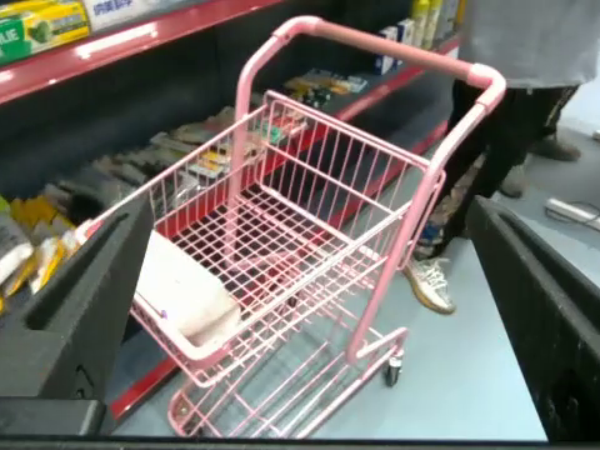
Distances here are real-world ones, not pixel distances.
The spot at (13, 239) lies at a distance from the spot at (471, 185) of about 106.3 cm.
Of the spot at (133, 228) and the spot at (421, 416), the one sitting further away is the spot at (421, 416).
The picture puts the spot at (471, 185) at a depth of 109.3 cm.
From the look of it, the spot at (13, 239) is 76.4 cm from the camera.
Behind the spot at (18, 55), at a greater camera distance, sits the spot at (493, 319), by 71.0 cm.
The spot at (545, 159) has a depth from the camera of 186.9 cm.
